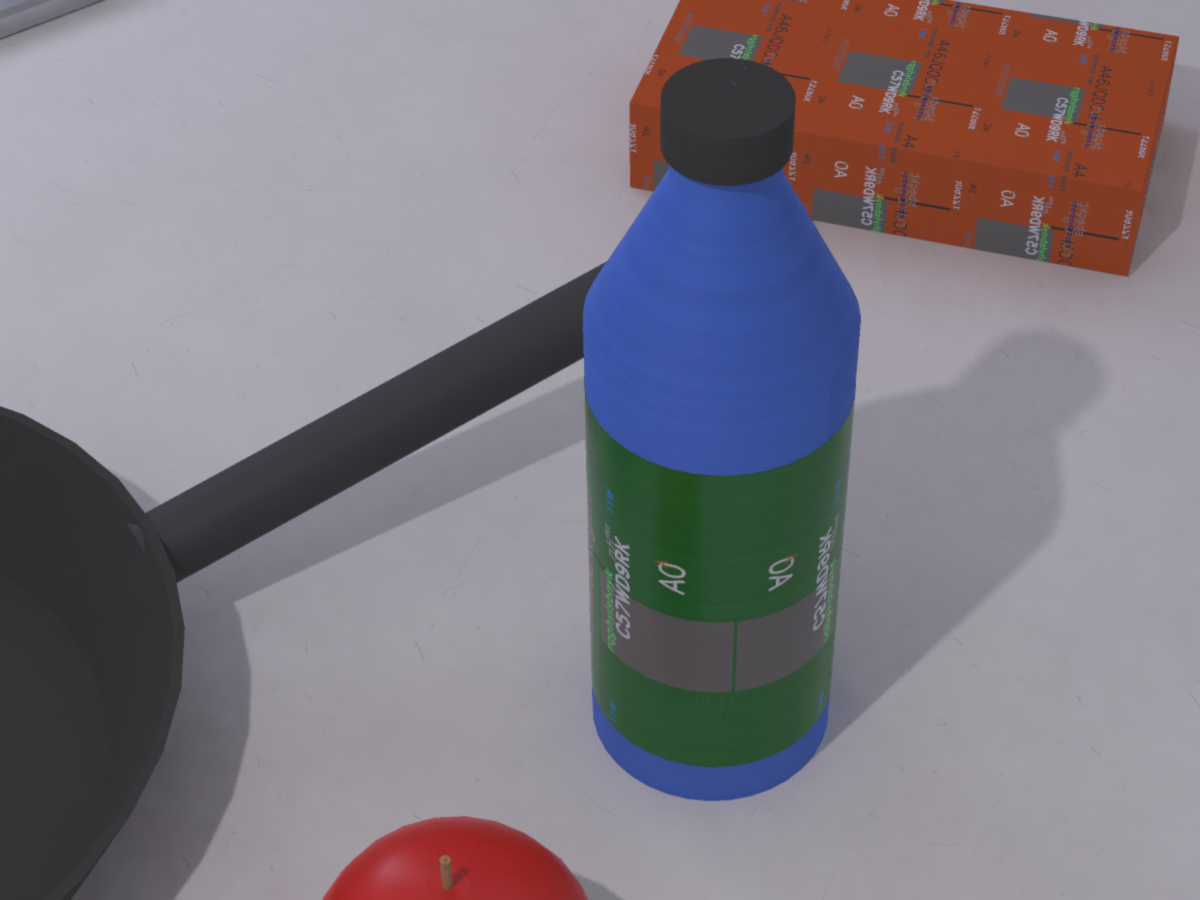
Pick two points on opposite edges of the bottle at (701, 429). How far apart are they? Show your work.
Physical size ≈ 6.5 cm
Edge pixels: (585, 429), (851, 429)
Size in the image = 851 - 585 = 266 px
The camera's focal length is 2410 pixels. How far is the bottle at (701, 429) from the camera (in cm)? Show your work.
Depth = focal length × physical size / size in the image = 2410 × 6.5 / 266 = 58.9 cm
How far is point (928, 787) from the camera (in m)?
0.662
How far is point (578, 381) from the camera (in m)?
0.780
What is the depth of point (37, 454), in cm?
70.3
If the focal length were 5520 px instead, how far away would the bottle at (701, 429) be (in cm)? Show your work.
Depth = focal length × physical size / size in the image = 5520 × 6.5 / 266 = 134.9 cm
